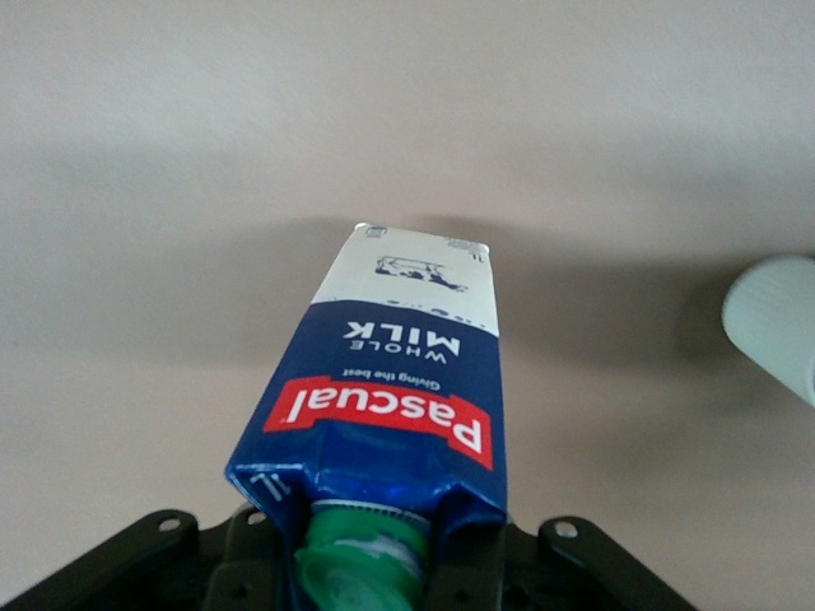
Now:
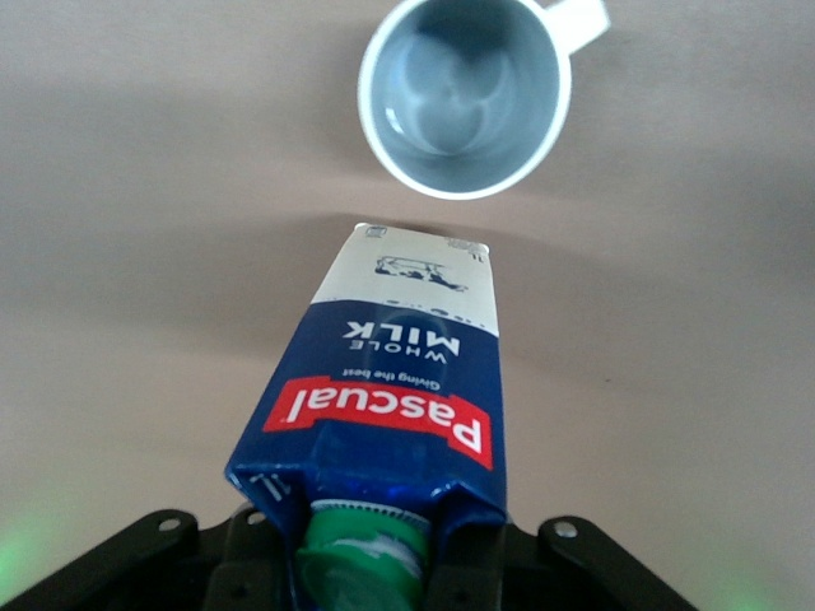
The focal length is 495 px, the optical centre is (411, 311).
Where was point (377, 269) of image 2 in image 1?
moved
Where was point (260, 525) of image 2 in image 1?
on the gripper
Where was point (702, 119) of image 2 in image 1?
out of view
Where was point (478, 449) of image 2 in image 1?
on the gripper
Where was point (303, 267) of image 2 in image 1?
[640, 447]
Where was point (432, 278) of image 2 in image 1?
moved
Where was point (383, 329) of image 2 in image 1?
moved
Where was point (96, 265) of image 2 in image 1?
hidden
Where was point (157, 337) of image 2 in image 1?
hidden
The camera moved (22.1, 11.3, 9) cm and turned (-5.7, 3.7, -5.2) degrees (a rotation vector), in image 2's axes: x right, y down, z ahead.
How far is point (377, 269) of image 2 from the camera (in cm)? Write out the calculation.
Match in image 1: it moved, so can't triangulate
Depth by eye ~ 17.9 cm
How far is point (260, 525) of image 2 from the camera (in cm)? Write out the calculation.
Match in image 1: it moves with the camera, so can't triangulate
Depth by eye ~ 11.4 cm
